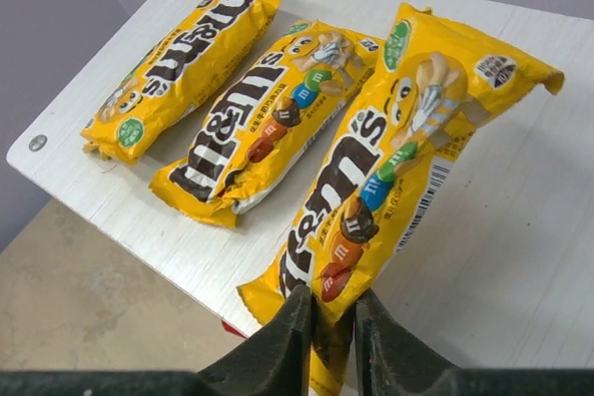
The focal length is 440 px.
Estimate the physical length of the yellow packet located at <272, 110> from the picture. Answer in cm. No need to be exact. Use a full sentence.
The object referred to as the yellow packet located at <272, 110> is roughly 11 centimeters long.
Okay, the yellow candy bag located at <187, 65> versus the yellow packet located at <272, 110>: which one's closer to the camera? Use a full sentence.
Of the yellow packet located at <272, 110> and the yellow candy bag located at <187, 65>, the one nearer the lens is the yellow packet.
